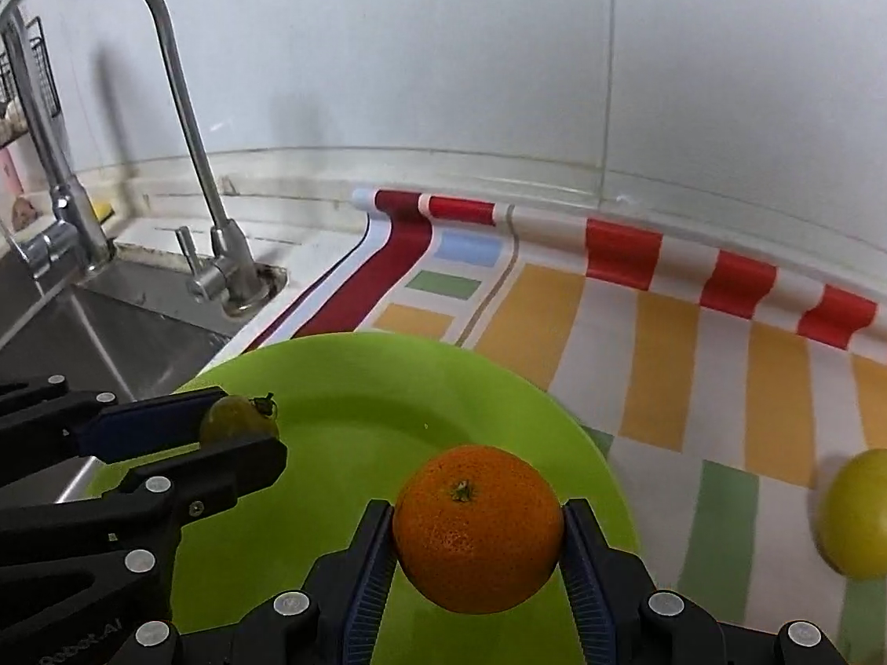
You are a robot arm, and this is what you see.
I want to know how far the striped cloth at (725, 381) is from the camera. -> 21.7 cm
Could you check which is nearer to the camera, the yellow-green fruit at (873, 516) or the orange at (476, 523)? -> The orange
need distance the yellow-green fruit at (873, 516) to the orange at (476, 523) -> 14.2 cm
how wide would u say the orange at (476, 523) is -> 3.9 cm
